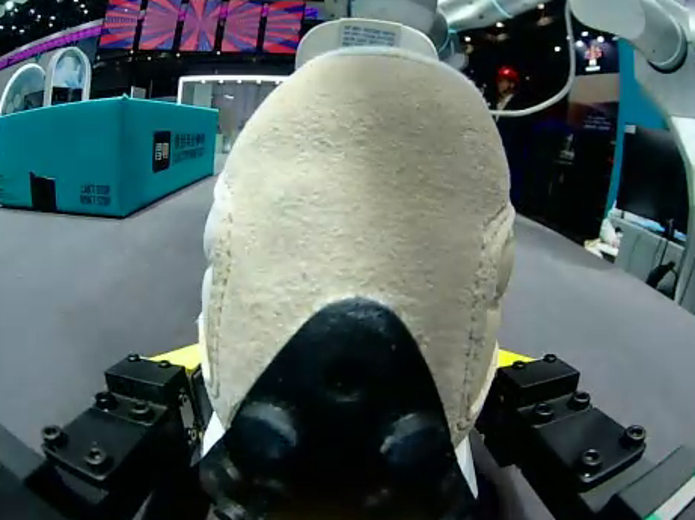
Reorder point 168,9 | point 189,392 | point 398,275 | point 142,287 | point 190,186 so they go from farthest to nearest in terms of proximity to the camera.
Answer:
point 168,9, point 190,186, point 142,287, point 189,392, point 398,275

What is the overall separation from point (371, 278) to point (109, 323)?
17.1cm

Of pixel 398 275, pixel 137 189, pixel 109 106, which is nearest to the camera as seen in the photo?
pixel 398 275

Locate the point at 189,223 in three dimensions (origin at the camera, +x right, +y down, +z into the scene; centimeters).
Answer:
(-17.3, -3.6, 31.7)

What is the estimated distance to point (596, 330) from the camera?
18.0 cm

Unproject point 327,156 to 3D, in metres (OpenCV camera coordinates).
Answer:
(-0.003, -0.018, 0.052)

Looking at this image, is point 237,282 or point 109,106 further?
point 109,106

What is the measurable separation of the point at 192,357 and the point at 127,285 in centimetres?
14.5

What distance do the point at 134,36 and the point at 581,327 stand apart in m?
6.819

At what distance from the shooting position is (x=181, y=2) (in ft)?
12.419

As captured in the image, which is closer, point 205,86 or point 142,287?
point 142,287

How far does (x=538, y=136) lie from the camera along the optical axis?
13.407ft

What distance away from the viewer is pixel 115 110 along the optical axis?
253 millimetres

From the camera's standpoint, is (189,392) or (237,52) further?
(237,52)

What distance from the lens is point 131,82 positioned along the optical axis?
419.1 cm

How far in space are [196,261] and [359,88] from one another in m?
0.226

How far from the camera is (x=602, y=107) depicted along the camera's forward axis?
2.954 meters

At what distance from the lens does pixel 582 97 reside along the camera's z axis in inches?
127.35

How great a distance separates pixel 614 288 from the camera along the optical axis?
0.817 ft

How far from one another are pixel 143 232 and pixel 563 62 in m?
5.423

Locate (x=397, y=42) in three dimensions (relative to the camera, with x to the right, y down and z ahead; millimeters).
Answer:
(26, -114, 139)

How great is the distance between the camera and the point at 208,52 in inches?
174.35

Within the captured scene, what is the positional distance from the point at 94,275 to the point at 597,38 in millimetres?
5467
